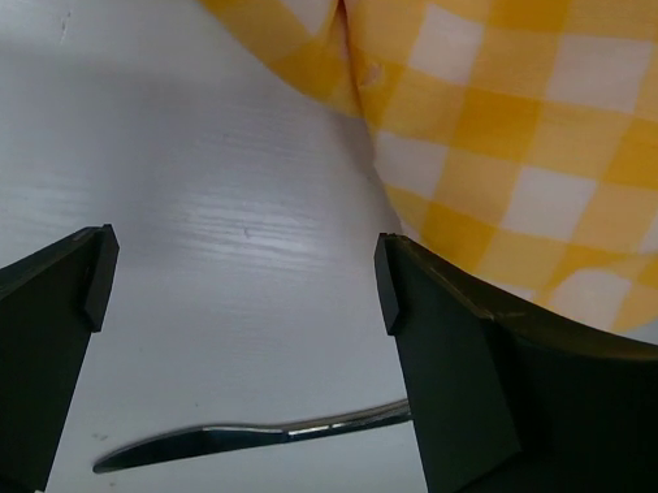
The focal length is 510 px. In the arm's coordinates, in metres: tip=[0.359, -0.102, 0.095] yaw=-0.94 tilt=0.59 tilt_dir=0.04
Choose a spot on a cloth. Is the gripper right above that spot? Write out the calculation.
Cloth: at (486, 12)
Where the gripper would land: (185, 157)
Error right in the image ≈ 0.102 m
Error up in the image ≈ 0.060 m
Image right, in the arm's axes = (cos(yaw), sin(yaw)) = (cos(-0.94), sin(-0.94)) = (0.590, -0.808)
Image up, in the arm's axes = (-sin(yaw), cos(yaw)) = (0.808, 0.590)
Move = error right × image right + error up × image up = 0.102 × (0.590, -0.808) + 0.060 × (0.808, 0.590) = (0.109, -0.047) m
Target = tip + move = (0.359, -0.102) + (0.109, -0.047) = (0.468, -0.149) m
Length of the move = √(0.109² + (-0.047)²) = 0.119 m
Lined up (within 0.02 m)? 0.119 ≥ 0.02, so no
